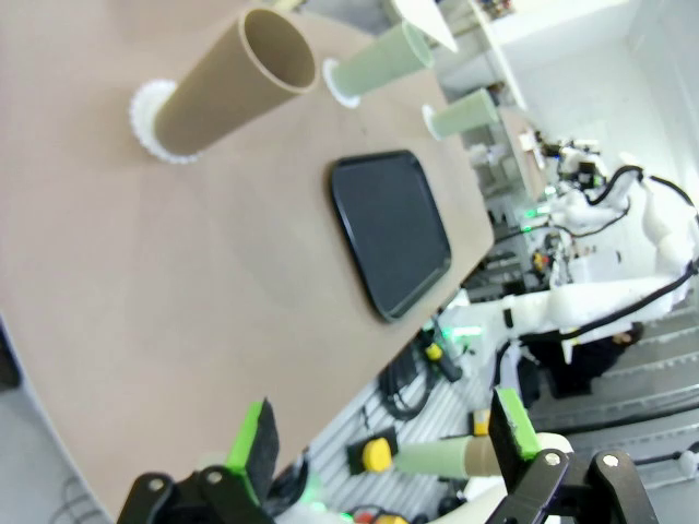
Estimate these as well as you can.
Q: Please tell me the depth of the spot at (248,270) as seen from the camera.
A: 45.5 cm.
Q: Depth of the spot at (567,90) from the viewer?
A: 333.1 cm.
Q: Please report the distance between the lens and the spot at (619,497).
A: 7.4 cm.
